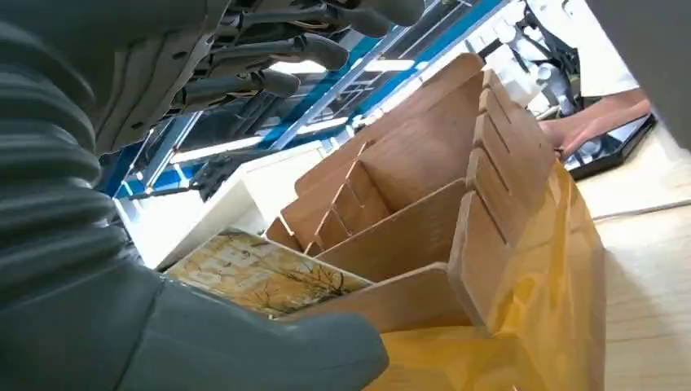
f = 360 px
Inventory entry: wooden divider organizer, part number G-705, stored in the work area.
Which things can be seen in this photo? A dark robot hand, a wooden organizer with dividers, a flat item with a tree-like picture, yellow-orange translucent material, a person's arm and a pale wooden table are in view.
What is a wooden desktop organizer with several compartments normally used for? Sorting and storing small items
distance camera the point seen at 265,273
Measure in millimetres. Around 116 mm.
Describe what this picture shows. A dark robotic hand is close to a tilted wooden compartment organizer in an indoor workspace, with a person's arm in the background.
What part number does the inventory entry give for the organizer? G-705
